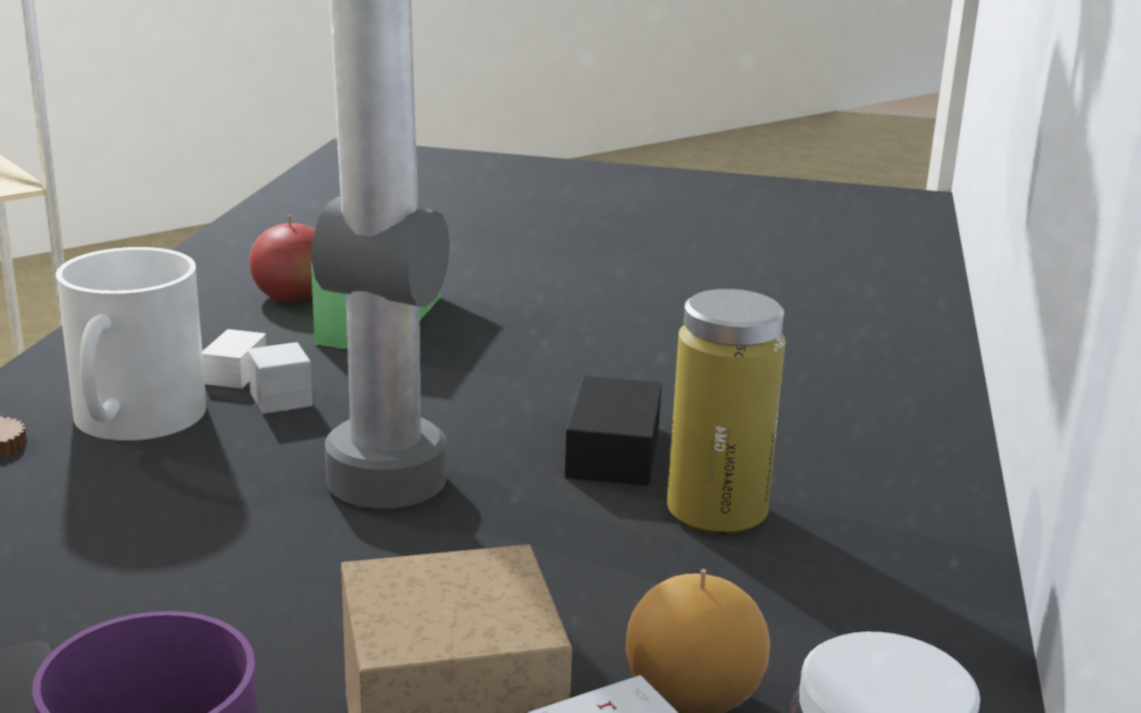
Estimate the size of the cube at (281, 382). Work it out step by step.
Real size: about 4.7 cm
Opposite edges: (276, 346), (285, 410)
Size in pixels = sqrt((285 - 276)^2 + (410 - 346)^2) = 65 px
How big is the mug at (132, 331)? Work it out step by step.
Real size: about 13.9 cm
Opposite edges: (123, 249), (144, 438)
Size in pixels = sqrt((144 - 123)^2 + (438 - 249)^2) = 190 px
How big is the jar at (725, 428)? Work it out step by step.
Real size: about 14.9 cm
Opposite edges: (718, 534), (735, 290)
Size in pixels = sqrt((735 - 718)^2 + (534 - 290)^2) = 245 px
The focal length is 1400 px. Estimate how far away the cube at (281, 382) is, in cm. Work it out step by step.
Distance from the camera = focal length * real size / size in pixels = 1400 * 4.7 / 65 = 101.2 cm
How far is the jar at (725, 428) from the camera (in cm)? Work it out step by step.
Distance from the camera = focal length * real size / size in pixels = 1400 * 14.9 / 245 = 85.1 cm
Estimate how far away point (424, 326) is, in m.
1.154
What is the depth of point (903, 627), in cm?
77.4
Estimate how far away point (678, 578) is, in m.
0.695
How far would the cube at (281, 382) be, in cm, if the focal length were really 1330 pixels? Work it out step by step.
Distance from the camera = focal length * real size / size in pixels = 1330 * 4.7 / 65 = 96.2 cm
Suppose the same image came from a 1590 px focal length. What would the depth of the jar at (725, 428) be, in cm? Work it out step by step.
Distance from the camera = focal length * real size / size in pixels = 1590 * 14.9 / 245 = 96.7 cm
